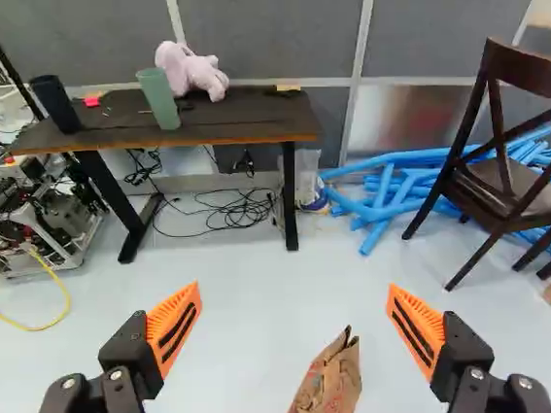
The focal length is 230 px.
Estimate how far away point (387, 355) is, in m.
0.917
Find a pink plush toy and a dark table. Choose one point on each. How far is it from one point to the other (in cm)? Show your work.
Pink plush toy: pixel (191, 71), depth: about 96.4 cm
Dark table: pixel (218, 128), depth: about 83.1 cm
Gap across the image: about 34.7 cm
Depth gap = 96.4 - 83.1 = 13.3 cm
Distance = sqrt(gap across the image^2 + depth gap^2) = sqrt(34.7^2 + 13.3^2) = 37.2 cm
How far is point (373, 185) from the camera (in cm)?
150.6
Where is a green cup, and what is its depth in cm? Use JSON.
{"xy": [158, 97], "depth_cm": 72.6}
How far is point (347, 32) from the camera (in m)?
1.113
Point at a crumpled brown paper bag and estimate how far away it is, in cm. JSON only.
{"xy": [326, 407], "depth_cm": 59.0}
